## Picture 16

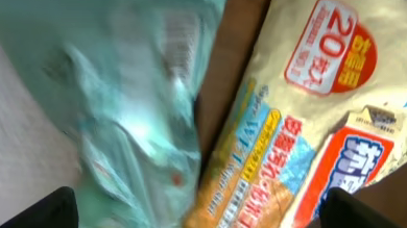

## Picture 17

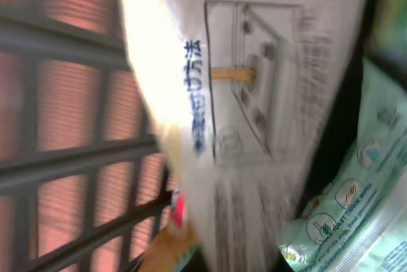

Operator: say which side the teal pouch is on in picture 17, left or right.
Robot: Right
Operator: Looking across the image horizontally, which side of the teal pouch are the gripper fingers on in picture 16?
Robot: Right
